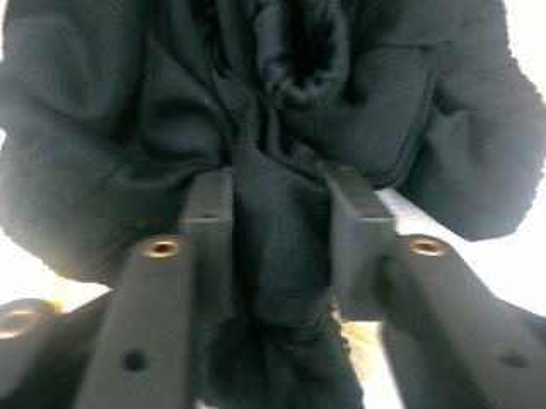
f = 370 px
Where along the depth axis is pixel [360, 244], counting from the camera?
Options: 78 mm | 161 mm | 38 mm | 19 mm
78 mm

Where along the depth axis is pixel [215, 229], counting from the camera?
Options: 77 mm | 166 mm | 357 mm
77 mm

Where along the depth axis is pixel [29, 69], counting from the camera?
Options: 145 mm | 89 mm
89 mm

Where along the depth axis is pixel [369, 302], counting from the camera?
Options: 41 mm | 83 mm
83 mm

